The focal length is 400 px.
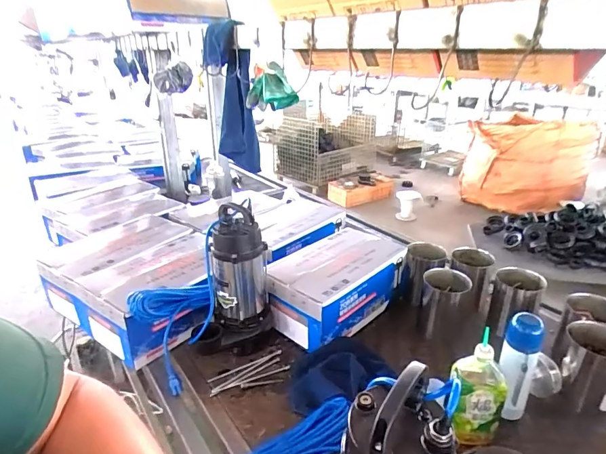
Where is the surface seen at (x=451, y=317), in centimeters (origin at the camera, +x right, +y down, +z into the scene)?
(39.8, 24.2, 106.1)

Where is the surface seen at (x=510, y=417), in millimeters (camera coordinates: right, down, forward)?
(430, 395, 820)

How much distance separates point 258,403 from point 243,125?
2.464 ft

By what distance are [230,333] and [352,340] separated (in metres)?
0.32

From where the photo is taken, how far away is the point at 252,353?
3.326ft

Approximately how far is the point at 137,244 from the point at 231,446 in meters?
0.65

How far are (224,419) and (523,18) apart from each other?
2.866 ft

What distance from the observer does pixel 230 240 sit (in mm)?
914

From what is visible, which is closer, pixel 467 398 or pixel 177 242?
pixel 467 398

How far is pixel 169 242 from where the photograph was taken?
3.950 feet

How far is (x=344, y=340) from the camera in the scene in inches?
40.20

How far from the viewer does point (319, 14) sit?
80.2 centimetres

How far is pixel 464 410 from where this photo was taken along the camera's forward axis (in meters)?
0.76

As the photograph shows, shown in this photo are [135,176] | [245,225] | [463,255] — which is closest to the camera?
[245,225]

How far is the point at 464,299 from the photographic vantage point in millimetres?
1093

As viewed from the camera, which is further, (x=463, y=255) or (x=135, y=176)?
(x=135, y=176)

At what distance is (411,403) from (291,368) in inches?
22.26

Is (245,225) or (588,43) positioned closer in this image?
(588,43)

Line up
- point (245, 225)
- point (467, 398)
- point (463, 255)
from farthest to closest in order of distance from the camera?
point (463, 255) > point (245, 225) > point (467, 398)

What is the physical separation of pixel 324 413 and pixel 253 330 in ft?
0.93

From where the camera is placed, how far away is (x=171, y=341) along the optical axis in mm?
1023

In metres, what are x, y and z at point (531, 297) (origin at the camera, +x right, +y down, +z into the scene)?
(0.592, 0.184, 1.028)

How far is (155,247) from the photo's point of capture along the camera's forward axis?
3.847 ft
